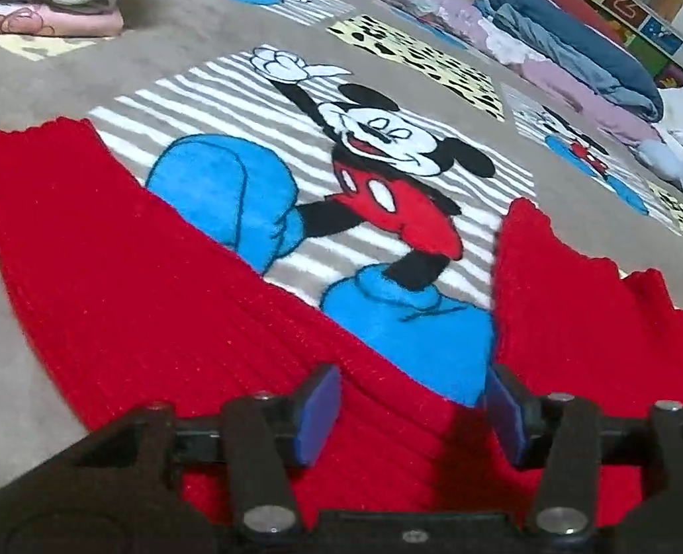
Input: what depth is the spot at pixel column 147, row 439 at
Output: 83 mm
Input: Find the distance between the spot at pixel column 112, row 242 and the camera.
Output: 170 mm
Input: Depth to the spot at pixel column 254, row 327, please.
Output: 167 mm
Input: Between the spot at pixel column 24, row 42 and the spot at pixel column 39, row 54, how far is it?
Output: 26 mm
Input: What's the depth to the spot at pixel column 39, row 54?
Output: 262 mm
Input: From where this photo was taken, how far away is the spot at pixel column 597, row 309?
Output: 268 mm
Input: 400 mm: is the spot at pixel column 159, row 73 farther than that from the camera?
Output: no
